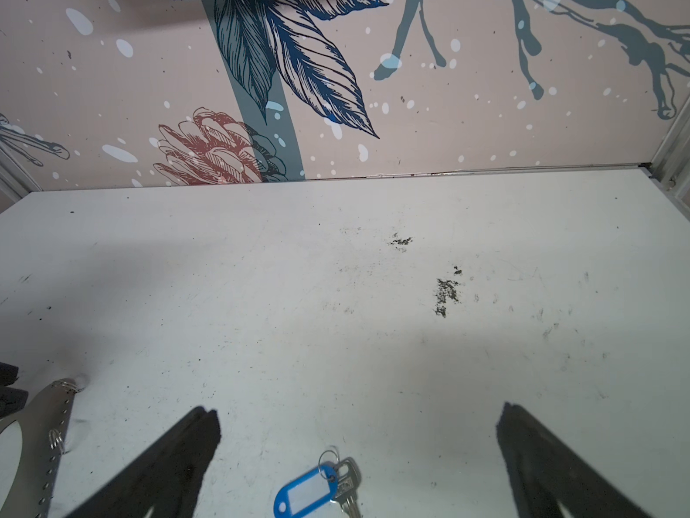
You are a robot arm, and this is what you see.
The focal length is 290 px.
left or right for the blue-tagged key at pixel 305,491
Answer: Left.
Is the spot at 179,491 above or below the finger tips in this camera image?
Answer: Below.
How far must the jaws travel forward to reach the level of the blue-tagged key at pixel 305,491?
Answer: Roughly 5.9 centimeters.
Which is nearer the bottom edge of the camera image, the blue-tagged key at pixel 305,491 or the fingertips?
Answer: The blue-tagged key at pixel 305,491.
